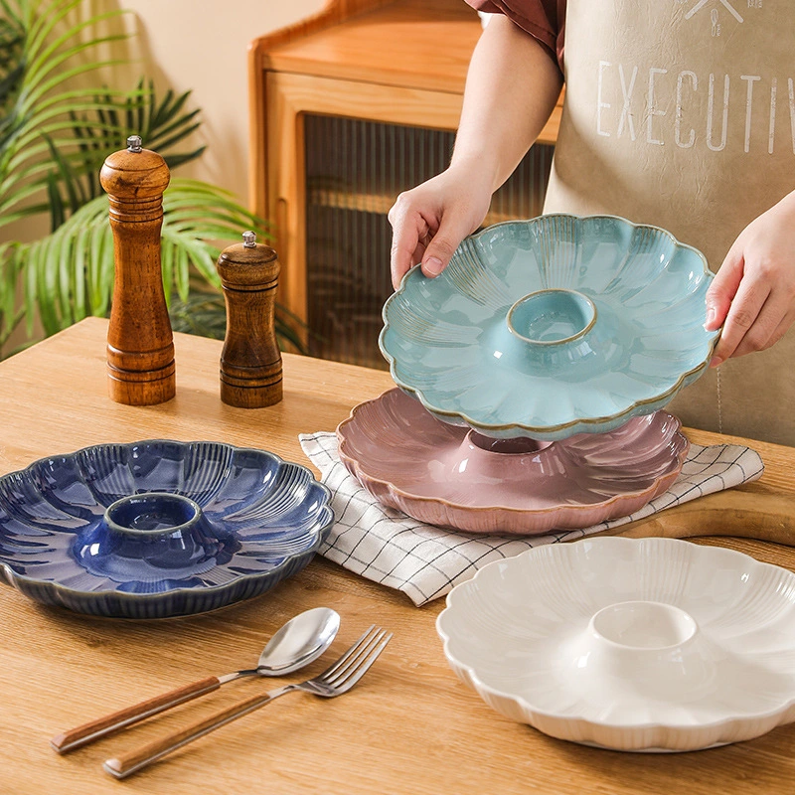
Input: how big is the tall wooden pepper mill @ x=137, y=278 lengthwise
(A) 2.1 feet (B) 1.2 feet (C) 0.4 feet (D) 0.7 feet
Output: (D) 0.7 feet
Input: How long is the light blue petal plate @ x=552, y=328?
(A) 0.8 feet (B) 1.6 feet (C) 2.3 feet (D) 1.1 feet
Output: (A) 0.8 feet
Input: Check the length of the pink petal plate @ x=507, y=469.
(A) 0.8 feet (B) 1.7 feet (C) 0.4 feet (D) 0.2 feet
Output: (A) 0.8 feet
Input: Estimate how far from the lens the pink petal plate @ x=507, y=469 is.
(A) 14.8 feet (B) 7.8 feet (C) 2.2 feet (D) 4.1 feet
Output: (D) 4.1 feet
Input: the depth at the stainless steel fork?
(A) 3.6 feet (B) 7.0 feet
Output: (A) 3.6 feet
